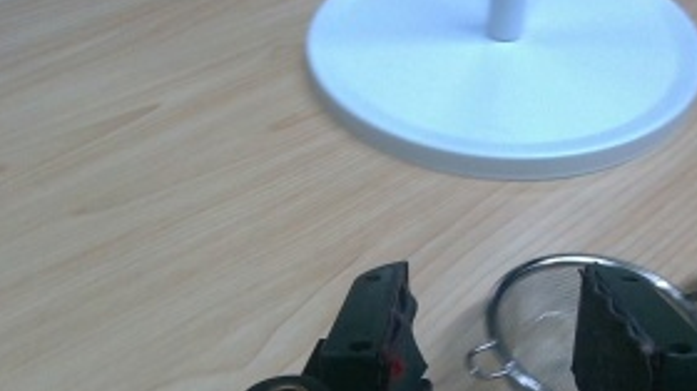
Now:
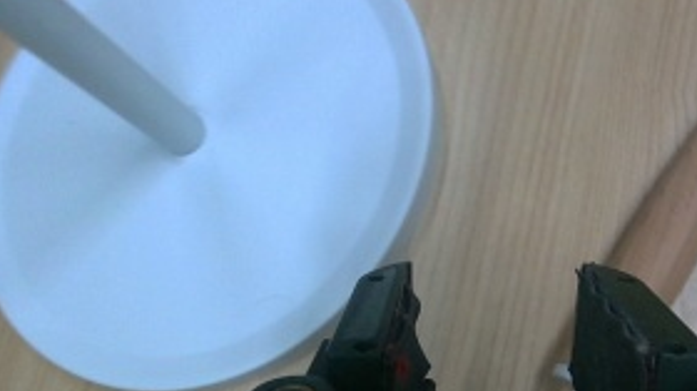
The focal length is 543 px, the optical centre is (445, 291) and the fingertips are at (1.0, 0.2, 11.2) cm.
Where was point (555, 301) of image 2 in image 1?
out of view
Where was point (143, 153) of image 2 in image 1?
[471, 27]
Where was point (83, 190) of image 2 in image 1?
[413, 22]
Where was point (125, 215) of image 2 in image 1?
[430, 45]
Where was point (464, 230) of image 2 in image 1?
[664, 180]
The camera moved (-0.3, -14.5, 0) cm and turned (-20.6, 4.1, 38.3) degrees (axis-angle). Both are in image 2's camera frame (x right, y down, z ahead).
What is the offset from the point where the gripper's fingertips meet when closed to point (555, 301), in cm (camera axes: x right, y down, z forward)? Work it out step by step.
Match in image 1: out of view, so can't triangulate
Depth by eye ≈ 18.9 cm
Right of the camera = (x - centre x) × depth / focal length = (555 - 445) × 18.9 / 543 = 3.8 cm
Down from the camera = (y - centre y) × depth / focal length = (301 - 291) × 18.9 / 543 = 0.3 cm
Offset = (right, down, depth) - fingertips = (3.8, 0.3, 18.9) - (1.0, 0.2, 11.2) = (2.8, 0.1, 7.7) cm
Between the fingers? no
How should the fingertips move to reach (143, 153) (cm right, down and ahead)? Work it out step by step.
Match in image 1: (471, 27)
Lens distortion: small
Corrected for the turn = (471, 27) rotated by (20.6, -4.1, -38.3) degrees = (139, -196)
Parallax in y = -196 - 153 = -349 px
Pixels from centre = -196 - 291 = -487 px
Depth = (focal length × move down - pixels from centre × move ahead) / parallax = (543 × (-14.5) - (-487) × 0) / (-349) = (-7873.5 - 0) / (-349) = -7873.5 / (-349) = 22.6 cm
Right of the camera = (x - centre x) × depth / focal length = (143 - 445) × 22.6 / 543 = -12.6 cm
Down from the camera = (y - centre y) × depth / focal length = (153 - 291) × 22.6 / 543 = -5.7 cm
Offset = (right, down, depth) - fingertips = (-12.6, -5.7, 22.6) - (1.0, 0.2, 11.2) = (-13.6, -5.9, 11.4) cm
Between the fingers? no
